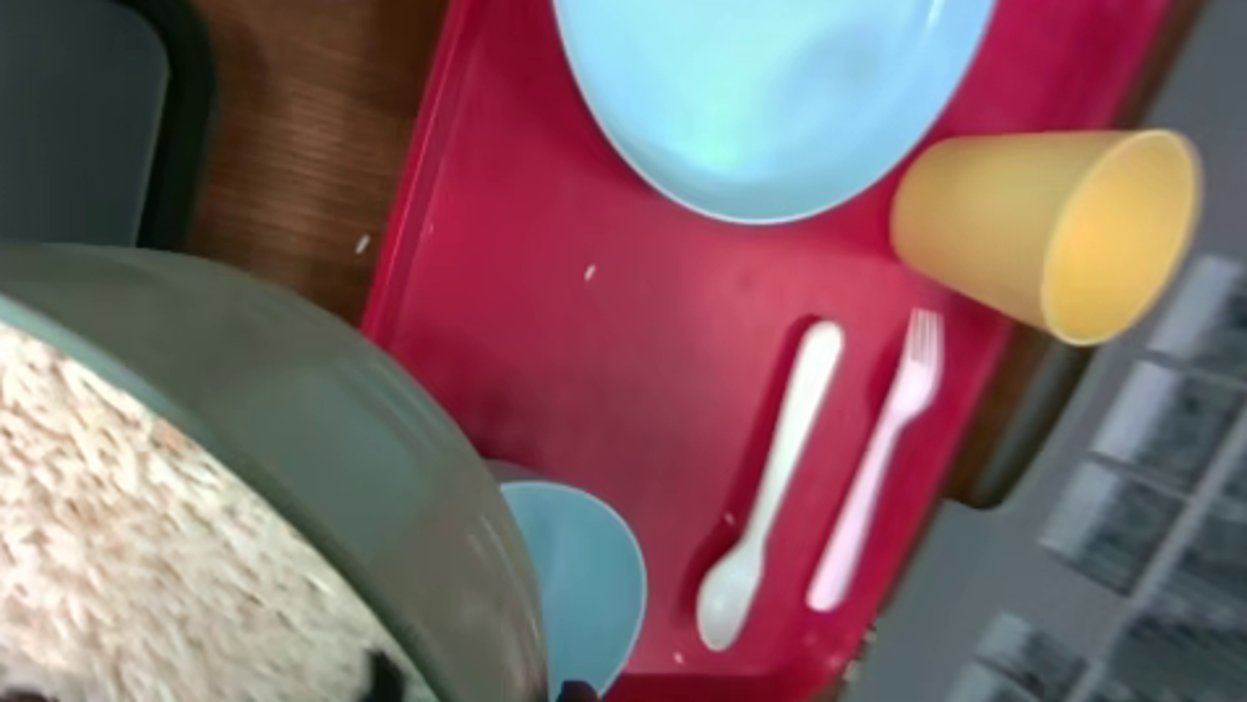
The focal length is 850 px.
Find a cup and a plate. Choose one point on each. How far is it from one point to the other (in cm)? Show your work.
Cup: pixel (1044, 220), depth ≈ 28.4 cm
Plate: pixel (770, 63), depth ≈ 30.5 cm
Difference across the image ≈ 10.7 cm
Depth difference = 30.5 - 28.4 = 2.1 cm
Total distance = sqrt(difference across the image^2 + depth difference^2) = sqrt(10.7^2 + 2.1^2) = 10.9 cm
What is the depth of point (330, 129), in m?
0.26
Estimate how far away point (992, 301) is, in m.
0.32
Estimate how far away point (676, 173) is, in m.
0.30
